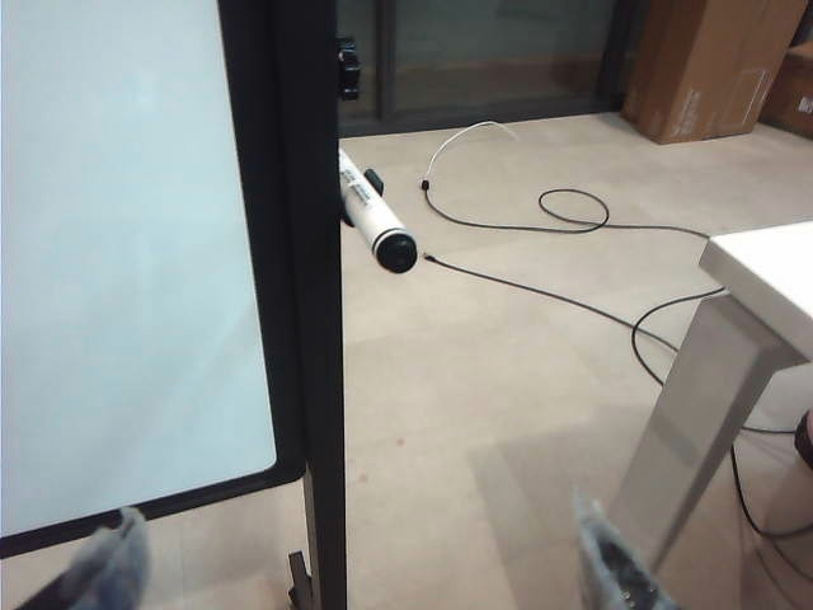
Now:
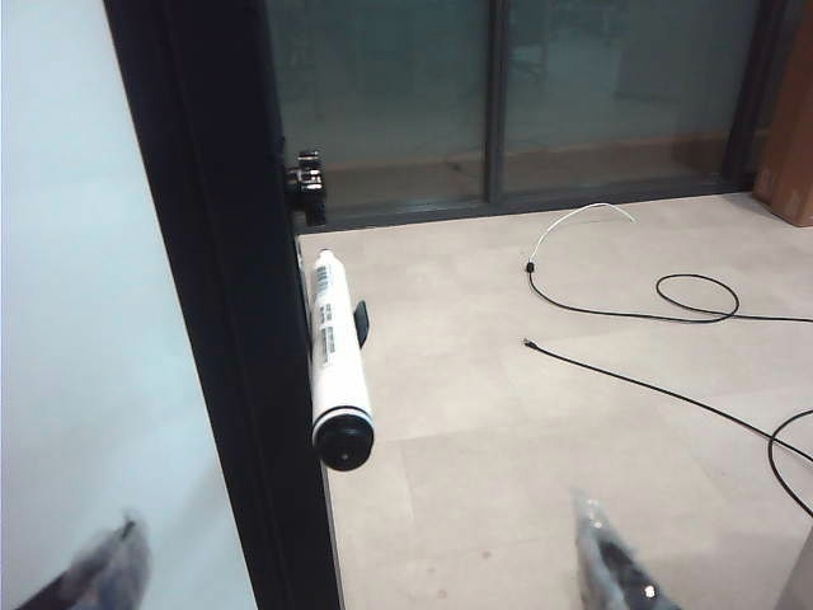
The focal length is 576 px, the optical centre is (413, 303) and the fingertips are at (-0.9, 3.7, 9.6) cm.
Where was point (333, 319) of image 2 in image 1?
[357, 179]
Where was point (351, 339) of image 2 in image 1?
[376, 192]
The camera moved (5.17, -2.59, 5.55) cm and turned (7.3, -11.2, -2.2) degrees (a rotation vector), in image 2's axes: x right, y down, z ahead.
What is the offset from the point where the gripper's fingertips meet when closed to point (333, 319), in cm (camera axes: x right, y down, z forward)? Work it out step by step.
Same point in image 1: (357, 179)
Lens distortion: small
With the camera's turn undone = (357, 179) rotated by (-7.3, 11.2, 2.2) degrees = (473, 254)
Shift in x = 473 - 333 = 140 px
Pixels from centre = 473 - 413 = 60 px
Depth = (focal length · move right - pixels from centre · move ahead) / shift = (576 · 5.17 - 60 · 5.55) / 140 = (2977.92 - 333) / 140 = 2644.92 / 140 = 18.9 cm
Right of the camera = (x - centre x) · depth / focal length = (333 - 413) · 18.9 / 576 = -2.6 cm
Down from the camera = (y - centre y) · depth / focal length = (319 - 303) · 18.9 / 576 = 0.5 cm
From the fingertips = (right, down, depth) - fingertips = (-2.6, 0.5, 18.9) - (-0.9, 3.7, 9.6) = (-1.7, -3.2, 9.3) cm
Between the fingers? no
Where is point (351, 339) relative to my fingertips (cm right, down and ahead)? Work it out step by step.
Same point in image 1: (376, 192)
Lens distortion: small
With the camera's turn undone = (376, 192) rotated by (-7.3, 11.2, 2.2) degrees = (492, 267)
Shift in x = 492 - 351 = 141 px
Pixels from centre = 492 - 413 = 79 px
Depth = (focal length · move right - pixels from centre · move ahead) / shift = (576 · 5.17 - 79 · 5.55) / 141 = (2977.92 - 438.45) / 141 = 2539.47 / 141 = 18.0 cm
Right of the camera = (x - centre x) · depth / focal length = (351 - 413) · 18.0 / 576 = -1.9 cm
Down from the camera = (y - centre y) · depth / focal length = (339 - 303) · 18.0 / 576 = 1.1 cm
From the fingertips = (right, down, depth) - fingertips = (-1.9, 1.1, 18.0) - (-0.9, 3.7, 9.6) = (-1.0, -2.6, 8.4) cm
Between the fingers? no
